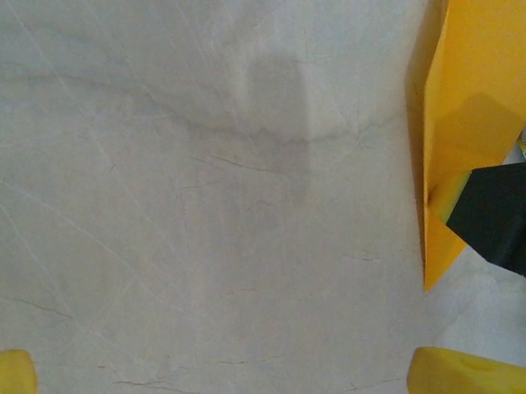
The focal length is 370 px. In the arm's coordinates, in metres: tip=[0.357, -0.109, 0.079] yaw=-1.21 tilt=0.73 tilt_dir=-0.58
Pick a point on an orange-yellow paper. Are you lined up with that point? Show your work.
Orange-yellow paper: at (474, 120)
Spot straight below the gripper: (127, 314)
Gap right in the image ≈ 0.238 m
Gap up in the image ≈ 0.099 m
Image right, in the arm's axes = (cos(yaw), sin(yaw)) = (cos(-1.21), sin(-1.21)) = (0.353, -0.936)
Image up, in the arm's axes = (-sin(yaw), cos(yaw)) = (0.936, 0.353)
Move = gap right × image right + gap up × image up = 0.238 × (0.353, -0.936) + 0.099 × (0.936, 0.353) = (0.177, -0.188) m
Goal = tip + move = (0.357, -0.109) + (0.177, -0.188) = (0.534, -0.297) m
Length of the move = √(0.177² + (-0.188)²) = 0.258 m
Lined up (within 0.02 m)? 0.258 ≥ 0.02, so no
